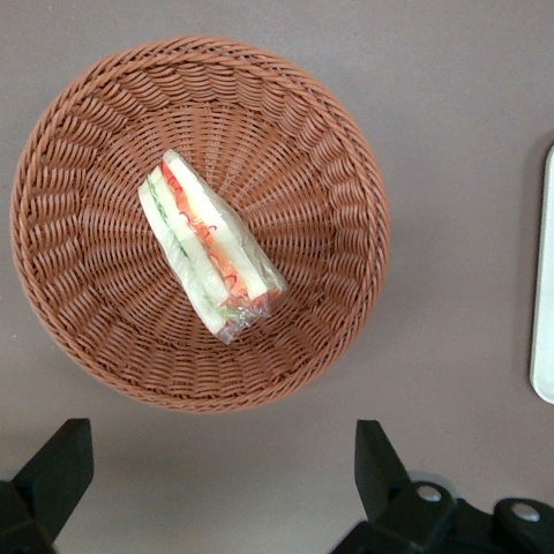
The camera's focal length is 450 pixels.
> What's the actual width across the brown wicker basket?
0.287 meters.
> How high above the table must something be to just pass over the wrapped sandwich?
0.130 meters.
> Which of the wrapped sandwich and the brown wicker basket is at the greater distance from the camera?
The brown wicker basket.
